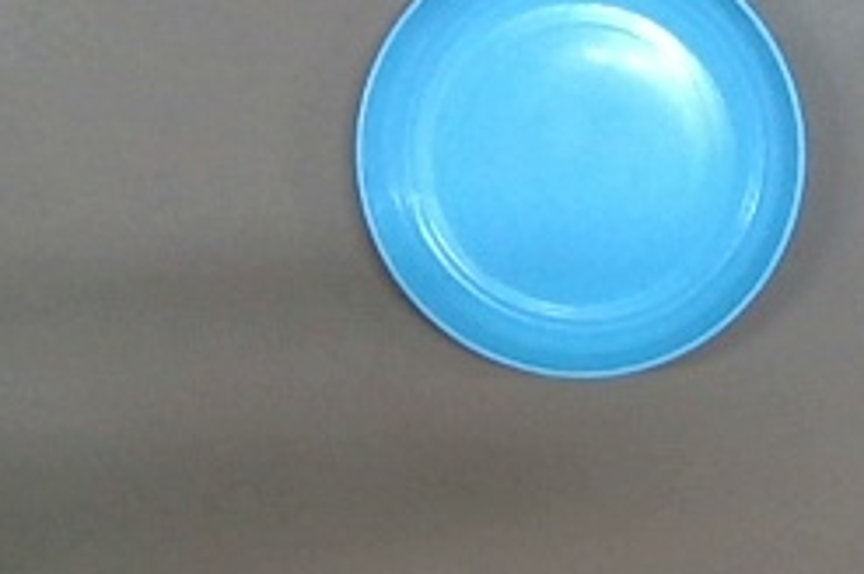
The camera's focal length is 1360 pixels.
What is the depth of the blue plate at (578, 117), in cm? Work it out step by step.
Actual size ≈ 19.5 cm
Edges: (358, 154), (802, 154)
Size in the image = 802 − 358 = 444 px
Depth = focal length × actual size / size in the image = 1360 × 19.5 / 444 = 59.7 cm
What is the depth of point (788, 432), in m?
0.637
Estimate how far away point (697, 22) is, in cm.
59.6
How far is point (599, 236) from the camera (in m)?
0.619
